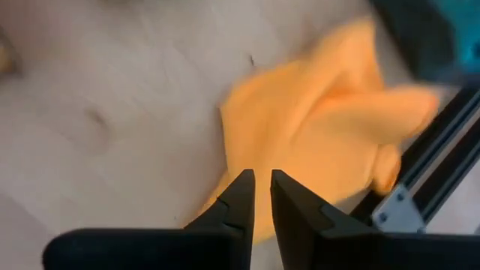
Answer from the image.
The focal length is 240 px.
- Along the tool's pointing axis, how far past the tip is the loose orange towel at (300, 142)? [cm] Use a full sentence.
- The forward distance from the fingertips along the gripper's pointing direction to the loose orange towel at (300, 142) is 8.6cm.
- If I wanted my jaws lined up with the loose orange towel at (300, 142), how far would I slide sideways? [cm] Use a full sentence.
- The left/right gap between the gripper fingers and the loose orange towel at (300, 142) measures 3.8cm right.
